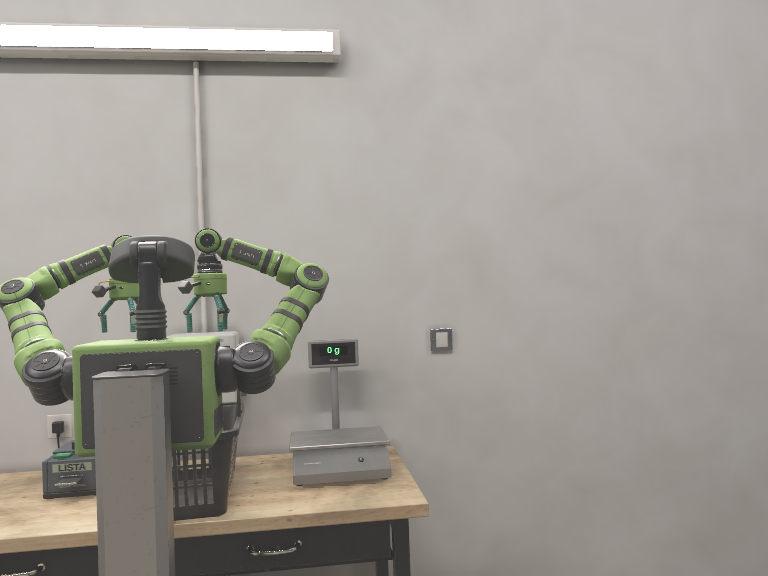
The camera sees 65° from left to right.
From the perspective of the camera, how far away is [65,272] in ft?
5.008

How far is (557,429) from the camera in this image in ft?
7.758

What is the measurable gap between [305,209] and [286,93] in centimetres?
44.2

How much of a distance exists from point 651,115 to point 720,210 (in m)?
0.488

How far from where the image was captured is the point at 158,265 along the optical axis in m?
1.307

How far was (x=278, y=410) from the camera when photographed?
7.296 ft

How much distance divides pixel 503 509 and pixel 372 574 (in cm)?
55.7

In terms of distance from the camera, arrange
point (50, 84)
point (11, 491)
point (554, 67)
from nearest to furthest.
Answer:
point (11, 491)
point (50, 84)
point (554, 67)

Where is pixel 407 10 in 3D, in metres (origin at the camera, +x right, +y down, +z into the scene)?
(0.091, -1.074, 2.320)

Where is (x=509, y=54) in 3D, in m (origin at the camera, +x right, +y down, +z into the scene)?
(0.496, -0.924, 2.371)

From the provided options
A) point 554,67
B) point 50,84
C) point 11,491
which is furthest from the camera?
point 554,67

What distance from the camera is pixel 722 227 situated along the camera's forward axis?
97.50 inches

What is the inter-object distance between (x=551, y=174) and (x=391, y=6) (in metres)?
0.902

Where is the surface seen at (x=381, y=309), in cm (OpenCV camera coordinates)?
(-1.0, 8.2, 228.2)

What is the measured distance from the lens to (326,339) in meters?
2.156

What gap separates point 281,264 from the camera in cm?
154.2

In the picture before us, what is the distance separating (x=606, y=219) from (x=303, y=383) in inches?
53.66

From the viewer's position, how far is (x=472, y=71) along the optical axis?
2.349 m

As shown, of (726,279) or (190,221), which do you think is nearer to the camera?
(190,221)

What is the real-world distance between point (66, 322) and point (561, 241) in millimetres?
1878

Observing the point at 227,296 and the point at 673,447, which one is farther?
the point at 673,447

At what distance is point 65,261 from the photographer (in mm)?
1536
